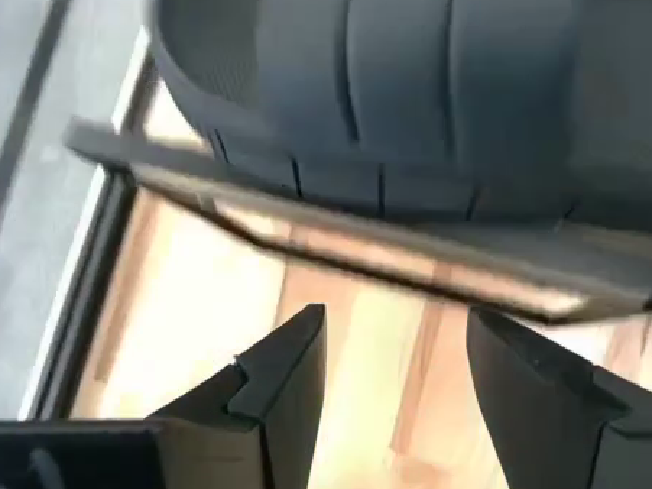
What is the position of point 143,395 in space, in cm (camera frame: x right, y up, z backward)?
(-13.3, -11.1, -35.1)

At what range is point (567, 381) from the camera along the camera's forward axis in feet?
0.22

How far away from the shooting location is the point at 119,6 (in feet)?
4.71

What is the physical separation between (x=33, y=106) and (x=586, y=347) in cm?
168.4

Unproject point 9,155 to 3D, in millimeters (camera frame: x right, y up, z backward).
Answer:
(-974, 275, -1497)

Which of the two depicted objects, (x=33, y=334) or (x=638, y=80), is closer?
(x=638, y=80)

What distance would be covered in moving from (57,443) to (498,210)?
10.8 cm

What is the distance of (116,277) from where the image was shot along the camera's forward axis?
0.36 meters

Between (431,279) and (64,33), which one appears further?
(64,33)

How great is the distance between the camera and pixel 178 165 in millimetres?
151

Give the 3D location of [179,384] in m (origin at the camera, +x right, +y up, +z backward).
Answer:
(-0.104, -0.100, -0.343)

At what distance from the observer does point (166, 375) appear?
1.136ft

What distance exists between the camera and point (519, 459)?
0.08 metres

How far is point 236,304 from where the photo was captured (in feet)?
1.10

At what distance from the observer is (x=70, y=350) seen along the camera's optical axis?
355 millimetres

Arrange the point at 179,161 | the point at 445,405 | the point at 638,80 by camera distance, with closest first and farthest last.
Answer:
the point at 638,80 → the point at 179,161 → the point at 445,405

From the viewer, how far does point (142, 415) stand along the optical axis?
0.35 m

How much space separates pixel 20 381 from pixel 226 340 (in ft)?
4.57

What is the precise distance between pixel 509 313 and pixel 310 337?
9.26 inches

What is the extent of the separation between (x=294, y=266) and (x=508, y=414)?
0.827 feet

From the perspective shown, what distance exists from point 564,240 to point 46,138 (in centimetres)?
165.7

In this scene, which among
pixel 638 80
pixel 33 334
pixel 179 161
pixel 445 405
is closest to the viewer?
pixel 638 80

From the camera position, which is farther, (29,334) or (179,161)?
(29,334)
